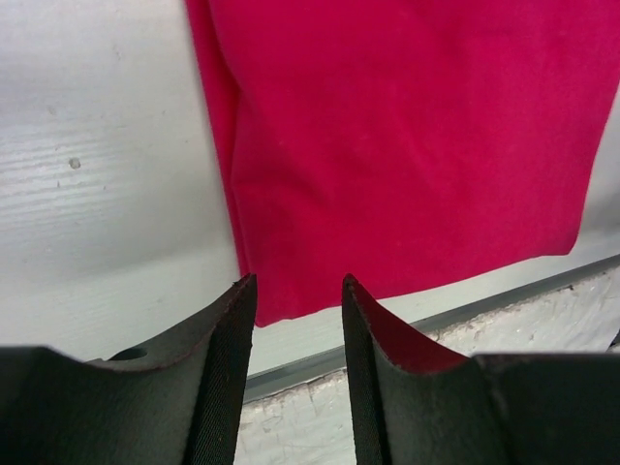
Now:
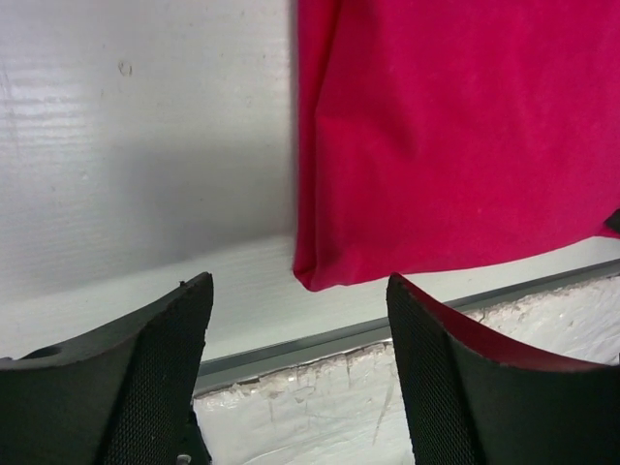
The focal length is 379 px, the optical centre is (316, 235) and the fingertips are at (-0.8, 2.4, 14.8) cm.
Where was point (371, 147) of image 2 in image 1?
[284, 203]
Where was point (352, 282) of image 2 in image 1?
[296, 316]
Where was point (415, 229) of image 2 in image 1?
[341, 265]
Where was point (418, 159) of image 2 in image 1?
[330, 207]
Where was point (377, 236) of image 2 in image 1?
[307, 275]
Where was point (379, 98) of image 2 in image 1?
[280, 165]
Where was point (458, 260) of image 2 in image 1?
[389, 288]
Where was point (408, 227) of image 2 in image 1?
[334, 264]
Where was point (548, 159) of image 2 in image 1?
[453, 194]
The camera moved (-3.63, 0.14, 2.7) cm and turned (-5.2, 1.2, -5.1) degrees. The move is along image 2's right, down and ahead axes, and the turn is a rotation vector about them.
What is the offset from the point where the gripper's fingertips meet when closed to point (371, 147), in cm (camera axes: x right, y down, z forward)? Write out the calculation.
Match in image 1: (284, 203)
Lens distortion: small
Corrected for the turn = (284, 203) rotated by (5.2, -1.2, 5.1) degrees = (280, 165)
Shift in x = 280 − 371 = -91 px
Pixels from centre = 280 − 316 = -36 px
Depth = (focal length × move right − pixels from centre × move ahead) / shift = (379 × (-3.63) − (-36) × 2.7) / (-91) = (-1375.77 − (-97.2)) / (-91) = -1278.57 / (-91) = 14.1 cm
Right of the camera = (x − centre x) × depth / focal length = (371 − 316) × 14.1 / 379 = 2.0 cm
Down from the camera = (y − centre y) × depth / focal length = (147 − 235) × 14.1 / 379 = -3.3 cm
From the fingertips = (right, down, depth) − fingertips = (2.0, -3.3, 14.1) − (-0.8, 2.4, 14.8) = (2.8, -5.7, -0.7) cm
Between the fingers? no
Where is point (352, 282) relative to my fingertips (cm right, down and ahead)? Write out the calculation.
Match in image 1: (296, 316)
Lens distortion: small
Corrected for the turn = (296, 316) rotated by (5.2, -1.2, 5.1) degrees = (283, 278)
Shift in x = 283 − 352 = -69 px
Pixels from centre = 283 − 316 = -33 px
Depth = (focal length × move right − pixels from centre × move ahead) / shift = (379 × (-3.63) − (-33) × 2.7) / (-69) = (-1375.77 − (-89.1)) / (-69) = -1286.67 / (-69) = 18.6 cm
Right of the camera = (x − centre x) × depth / focal length = (352 − 316) × 18.6 / 379 = 1.8 cm
Down from the camera = (y − centre y) × depth / focal length = (282 − 235) × 18.6 / 379 = 2.3 cm
From the fingertips = (right, down, depth) − fingertips = (1.8, 2.3, 18.6) − (-0.8, 2.4, 14.8) = (2.6, -0.1, 3.8) cm
Between the fingers? no
